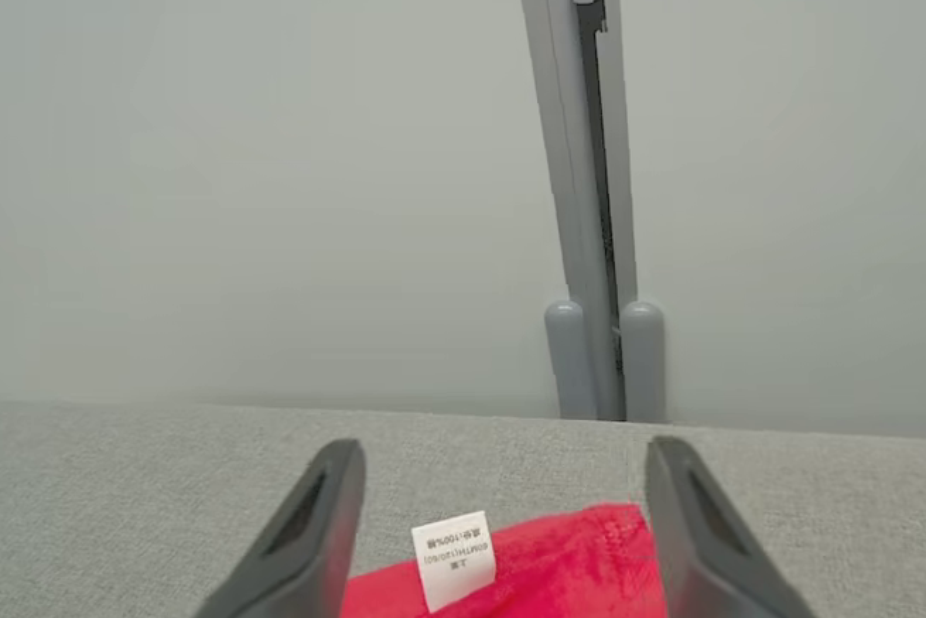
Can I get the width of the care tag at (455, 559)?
about 2.6 centimetres
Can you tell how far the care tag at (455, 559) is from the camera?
about 23.6 centimetres
